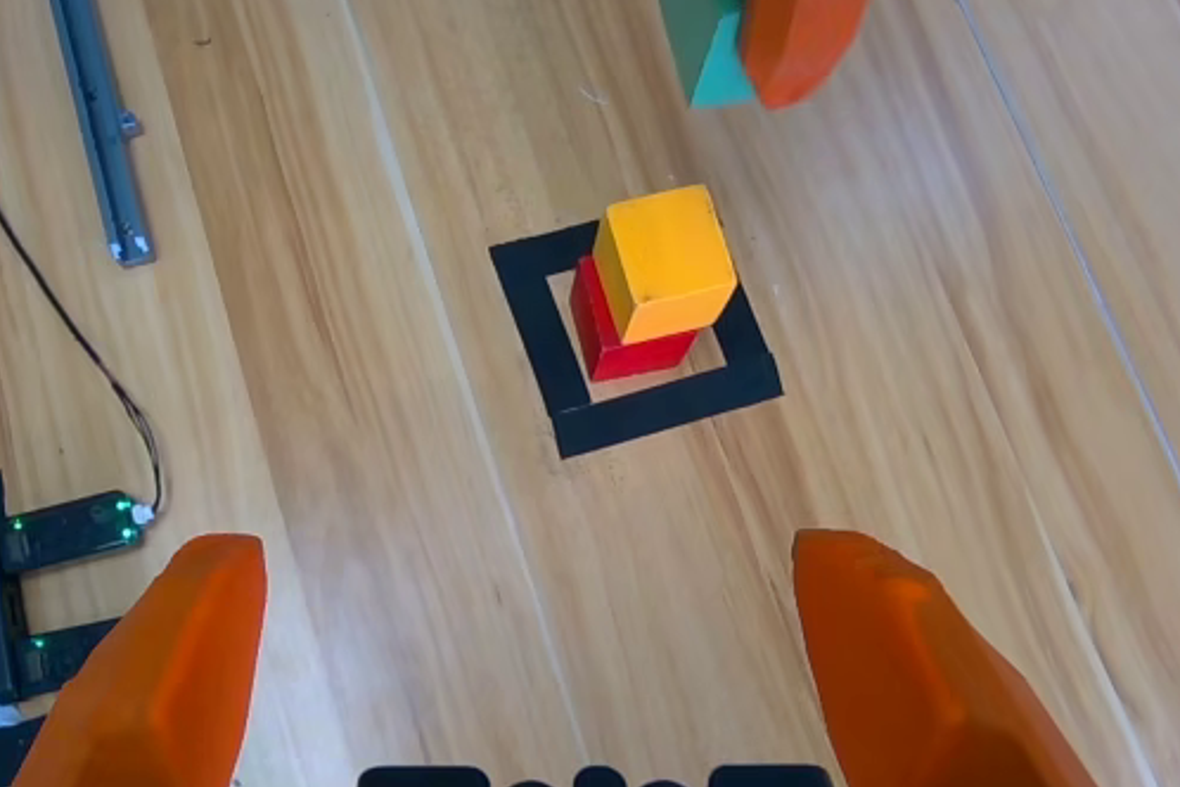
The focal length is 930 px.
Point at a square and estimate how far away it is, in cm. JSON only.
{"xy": [662, 245], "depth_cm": 33.0}
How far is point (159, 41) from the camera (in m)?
0.428
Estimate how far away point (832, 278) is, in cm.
41.5
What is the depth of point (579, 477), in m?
0.395
